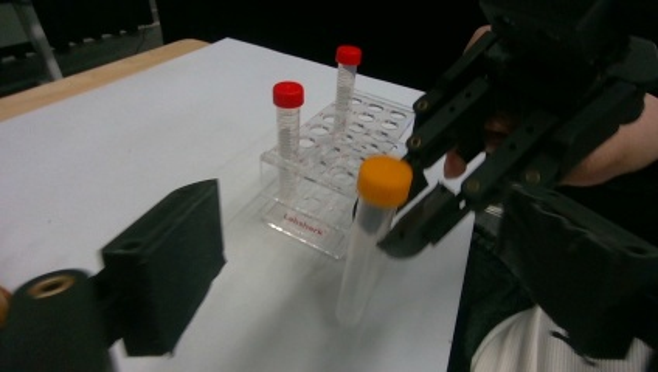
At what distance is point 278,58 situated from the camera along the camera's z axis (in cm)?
59.6

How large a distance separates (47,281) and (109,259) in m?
0.011

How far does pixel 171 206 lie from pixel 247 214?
227 millimetres

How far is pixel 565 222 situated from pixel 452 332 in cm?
20.4

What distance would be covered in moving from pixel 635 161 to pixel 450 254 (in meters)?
0.155

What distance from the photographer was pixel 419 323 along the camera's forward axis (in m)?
0.242

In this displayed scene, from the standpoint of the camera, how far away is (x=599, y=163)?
156 millimetres

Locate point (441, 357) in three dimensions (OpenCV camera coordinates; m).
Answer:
(0.075, 0.115, 0.225)

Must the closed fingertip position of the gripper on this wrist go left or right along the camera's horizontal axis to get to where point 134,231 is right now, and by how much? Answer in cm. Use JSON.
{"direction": "left", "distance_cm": 5.2}

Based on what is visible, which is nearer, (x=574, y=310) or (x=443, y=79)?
(x=574, y=310)

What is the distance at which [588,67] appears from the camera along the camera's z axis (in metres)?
0.132

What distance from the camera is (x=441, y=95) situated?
6.77 inches

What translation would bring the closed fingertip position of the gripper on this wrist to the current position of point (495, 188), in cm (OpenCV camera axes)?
(5.9, -0.7, 2.5)

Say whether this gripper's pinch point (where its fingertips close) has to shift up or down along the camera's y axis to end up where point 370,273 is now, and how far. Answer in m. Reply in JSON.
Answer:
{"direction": "down", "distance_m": 0.036}

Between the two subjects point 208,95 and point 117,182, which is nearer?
point 117,182

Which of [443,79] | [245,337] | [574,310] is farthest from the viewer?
[245,337]

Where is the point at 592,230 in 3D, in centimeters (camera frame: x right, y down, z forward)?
(4.8, 0.8, 6.1)

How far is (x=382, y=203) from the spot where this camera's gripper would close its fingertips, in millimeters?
22

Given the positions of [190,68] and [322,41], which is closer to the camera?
[190,68]

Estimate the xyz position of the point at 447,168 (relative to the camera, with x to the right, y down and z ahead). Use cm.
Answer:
(6.9, -1.1, 19.6)

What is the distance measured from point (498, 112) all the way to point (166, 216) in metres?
0.167

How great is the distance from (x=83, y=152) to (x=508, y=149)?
390 millimetres

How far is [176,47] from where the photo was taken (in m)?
0.633

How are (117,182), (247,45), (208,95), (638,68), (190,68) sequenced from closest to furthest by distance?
(638,68)
(117,182)
(208,95)
(190,68)
(247,45)

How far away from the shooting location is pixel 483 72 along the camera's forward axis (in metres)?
0.171

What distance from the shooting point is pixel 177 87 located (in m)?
0.475

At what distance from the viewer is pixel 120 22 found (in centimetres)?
216.3
